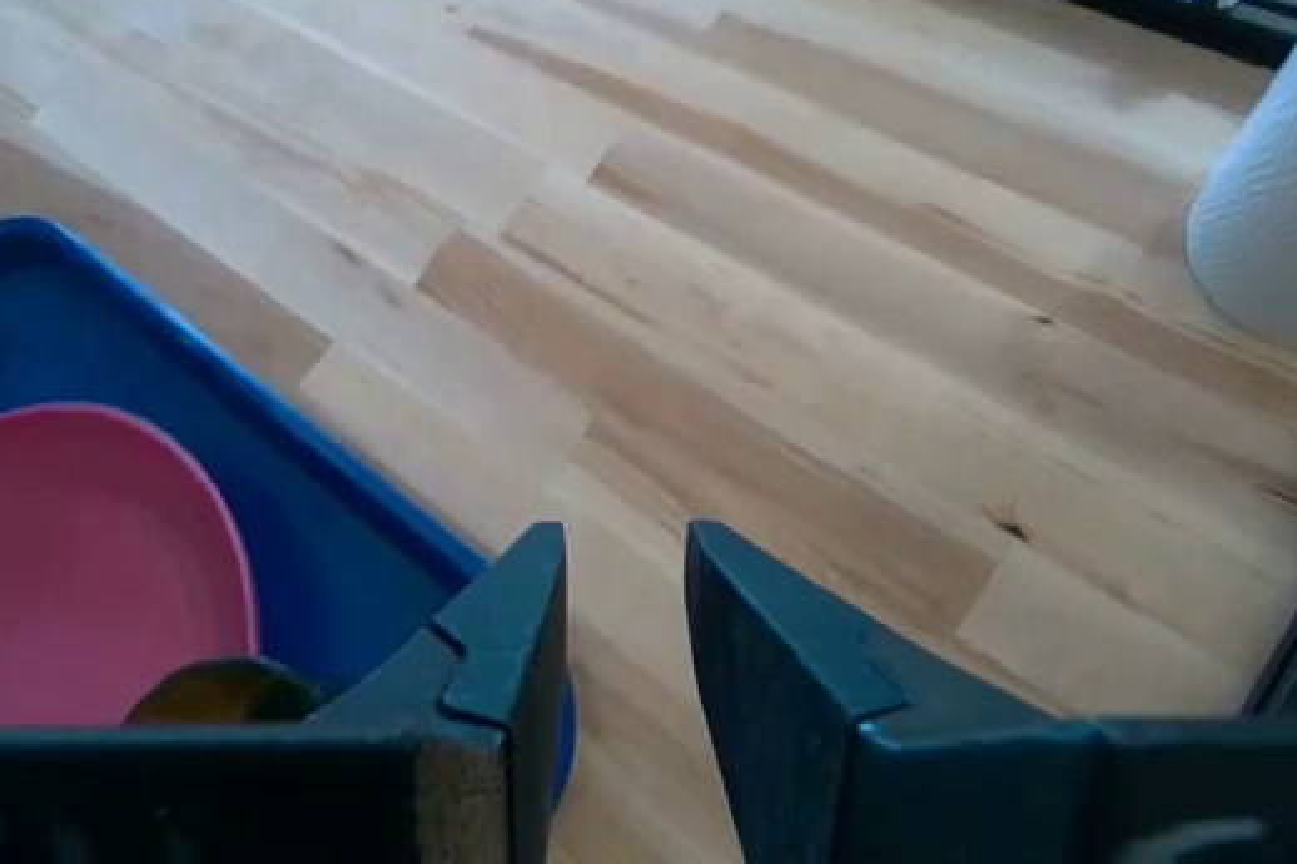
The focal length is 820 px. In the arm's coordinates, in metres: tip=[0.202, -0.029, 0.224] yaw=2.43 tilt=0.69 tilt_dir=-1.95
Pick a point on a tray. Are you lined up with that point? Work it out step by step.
Tray: pixel (359, 564)
Going straight down, the gripper lands at: (738, 622)
Error right in the picture ≈ -0.170 m
Error up in the picture ≈ 0.027 m
Picture right, in the arm's axes = (cos(yaw), sin(yaw)) = (cos(2.43), sin(2.43)) = (-0.757, 0.653)
Picture up, in the arm's axes = (-sin(yaw), cos(yaw)) = (-0.653, -0.757)
Move = error right · picture right + error up · picture up = -0.170 · (-0.757, 0.653) + 0.027 · (-0.653, -0.757) = (0.111, -0.131) m
Goal = tip + move = (0.202, -0.029) + (0.111, -0.131) = (0.313, -0.160) m
Length of the move = √(0.111² + (-0.131)²) = 0.172 m
Lined up (within 0.02 m)? 0.172 ≥ 0.02, so no
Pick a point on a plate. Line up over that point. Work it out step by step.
Plate: pixel (36, 574)
Going straight down, the gripper lands at: (738, 622)
Error right in the picture ≈ -0.346 m
Error up in the picture ≈ 0.026 m
Picture right, in the arm's axes = (cos(yaw), sin(yaw)) = (cos(2.43), sin(2.43)) = (-0.757, 0.653)
Picture up, in the arm's axes = (-sin(yaw), cos(yaw)) = (-0.653, -0.757)
Move = error right · picture right + error up · picture up = -0.346 · (-0.757, 0.653) + 0.026 · (-0.653, -0.757) = (0.245, -0.246) m
Goal = tip + move = (0.202, -0.029) + (0.245, -0.246) = (0.447, -0.275) m
Length of the move = √(0.245² + (-0.246)²) = 0.347 m
Lined up before the move (within 0.02 m)? 0.347 ≥ 0.02, so no
